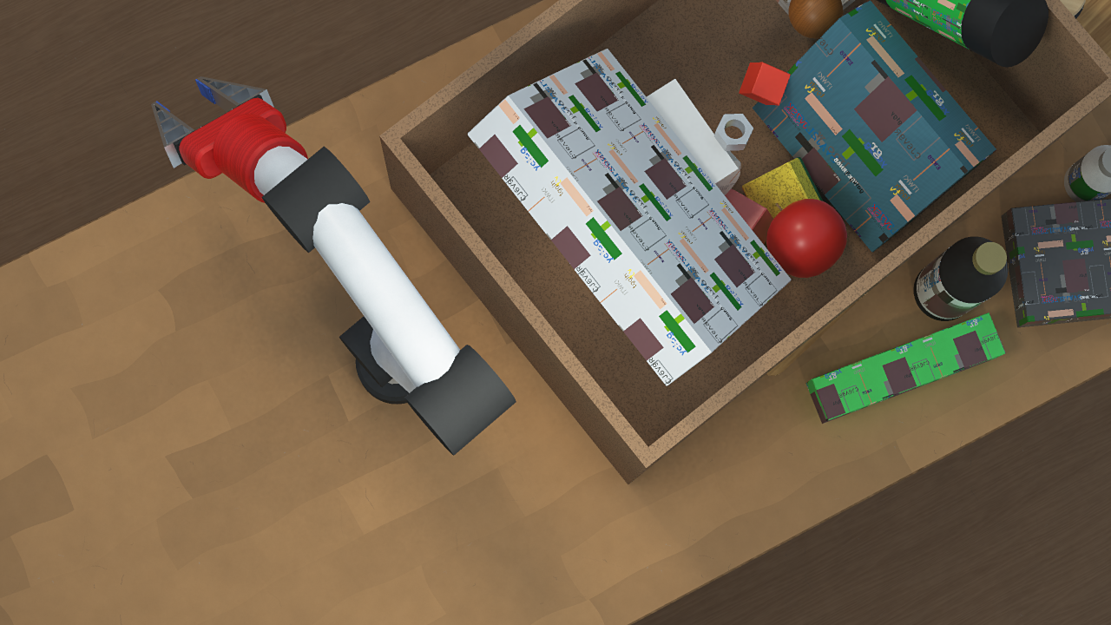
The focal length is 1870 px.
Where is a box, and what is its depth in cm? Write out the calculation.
Location: (630, 211)
Edges: (532, 84), (730, 334)
Size in the image = √((730 - 532)² + (334 - 84)²) = 319 px
Physical size ≈ 28.9 cm
Depth = focal length · physical size / size in the image = 1870 · 28.9 / 319 = 169.4 cm
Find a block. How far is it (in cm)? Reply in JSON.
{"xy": [765, 83], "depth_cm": 191.2}
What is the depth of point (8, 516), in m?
1.91
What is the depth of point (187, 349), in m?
1.95
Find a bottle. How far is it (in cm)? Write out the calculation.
Location: (961, 279)
Edges: (944, 252), (978, 304)
Size in the image = √((978 - 944)² + (304 - 252)²) = 62 px
Physical size ≈ 6.2 cm
Depth = focal length · physical size / size in the image = 1870 · 6.2 / 62 = 187.0 cm
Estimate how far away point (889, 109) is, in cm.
185.9
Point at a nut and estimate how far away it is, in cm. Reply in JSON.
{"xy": [736, 121], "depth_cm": 183.9}
